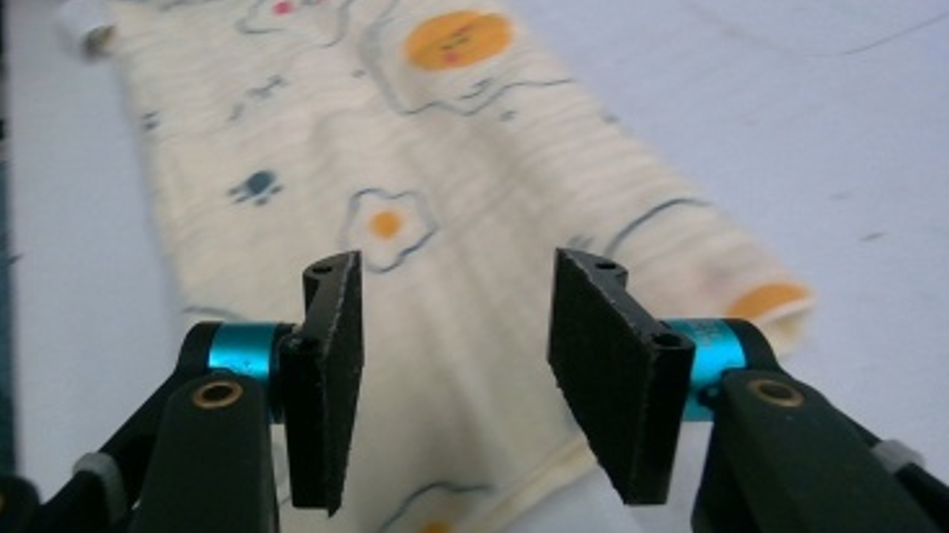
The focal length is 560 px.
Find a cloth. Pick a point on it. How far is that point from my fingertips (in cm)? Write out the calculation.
Where the fingertips would meet: pixel (444, 309), depth ~ 11.2 cm
Cloth: pixel (368, 122), depth ~ 19.9 cm
Ahead = object depth - fingertip depth = 19.9 - 11.2 = 8.7 cm
Right of the fingertips ~ -2.0 cm
Down from the fingertips ~ -6.1 cm
Total distance = sqrt(ahead**2 + right**2 + down**2) = sqrt(8.7**2 + (-2.0)**2 + (-6.1)**2) = 10.8 cm
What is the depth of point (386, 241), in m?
0.167
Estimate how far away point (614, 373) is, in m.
0.079
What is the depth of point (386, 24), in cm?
23.2
